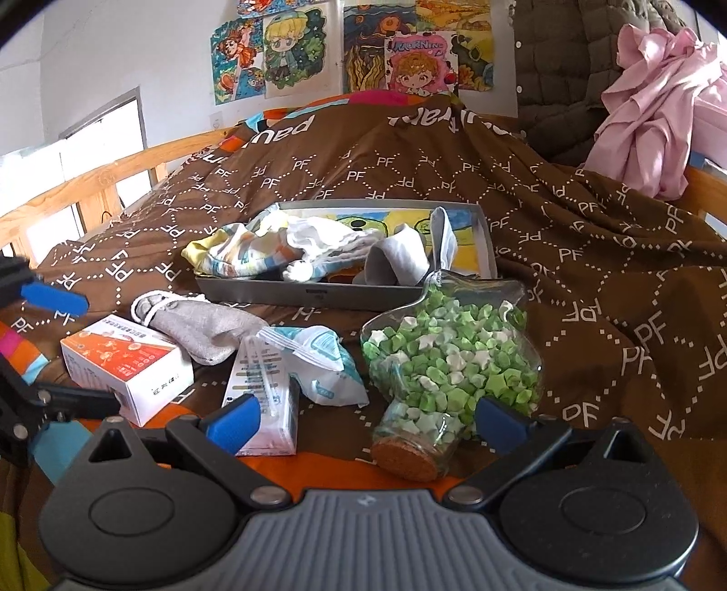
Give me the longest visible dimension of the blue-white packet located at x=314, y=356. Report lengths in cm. 8
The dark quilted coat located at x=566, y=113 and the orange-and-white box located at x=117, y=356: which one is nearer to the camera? orange-and-white box
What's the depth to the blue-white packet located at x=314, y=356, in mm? 225
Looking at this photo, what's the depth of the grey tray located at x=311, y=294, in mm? 351
